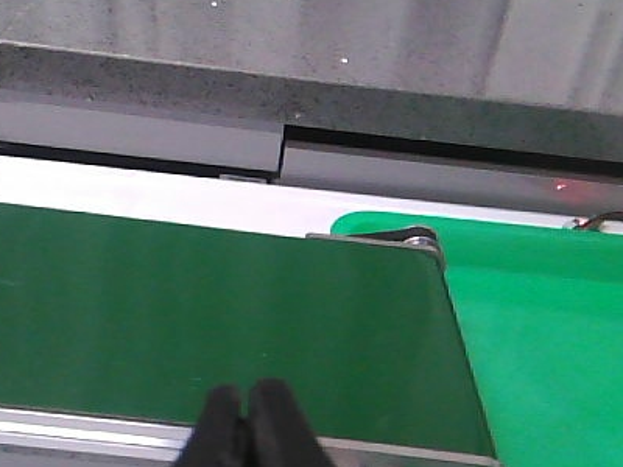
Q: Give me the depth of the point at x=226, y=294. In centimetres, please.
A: 37.9
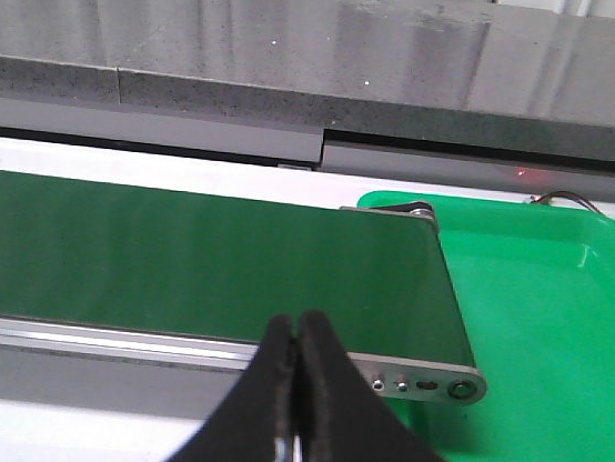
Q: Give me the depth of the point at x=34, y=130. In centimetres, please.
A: 60.4
